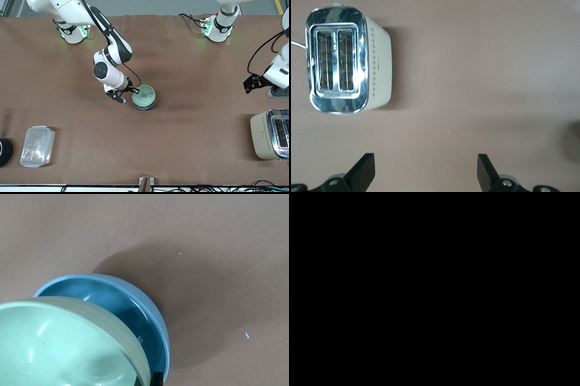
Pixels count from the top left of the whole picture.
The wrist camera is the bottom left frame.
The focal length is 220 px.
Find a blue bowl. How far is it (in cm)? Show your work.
Position in the image: (135, 317)
Edges: (63, 276), (168, 346)
Apparent size = sqrt((168 - 63)^2 + (346 - 276)^2) = 126 px
Physical size ≈ 11.0 cm
Depth = focal length * physical size / apparent size = 220 * 11.0 / 126 = 19.2 cm
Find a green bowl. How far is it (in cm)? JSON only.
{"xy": [55, 359], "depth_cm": 17.8}
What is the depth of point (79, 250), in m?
0.216
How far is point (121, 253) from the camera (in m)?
0.211
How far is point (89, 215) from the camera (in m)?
0.204
